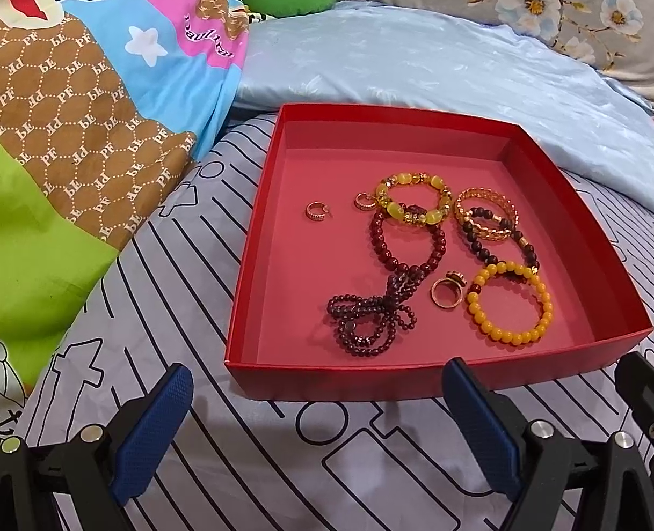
Is pixel [354, 260] set back farther from the camera than the shallow red box at pixel [340, 380]? Reply YES or NO.
YES

Is the light blue blanket at pixel [422, 60] set back farther from the camera than pixel [355, 186]? Reply YES or NO.
YES

Is pixel [62, 264] set back farther from the camera than pixel [114, 154]? Reply YES or NO.
NO

